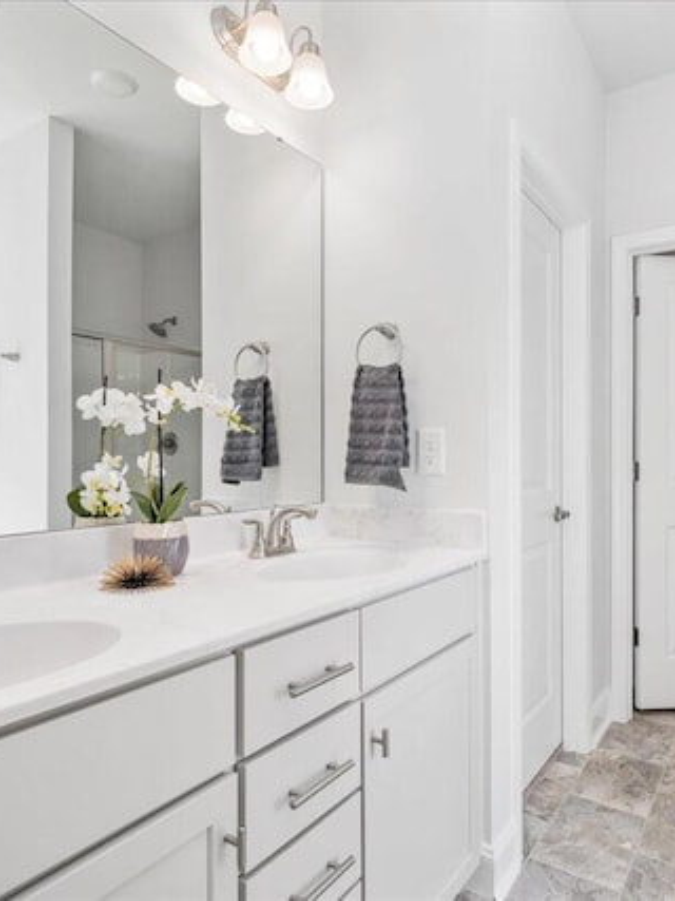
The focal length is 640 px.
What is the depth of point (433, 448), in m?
1.772
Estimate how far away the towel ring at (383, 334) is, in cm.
183.8
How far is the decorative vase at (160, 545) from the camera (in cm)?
133.3
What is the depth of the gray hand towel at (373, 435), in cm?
176.6
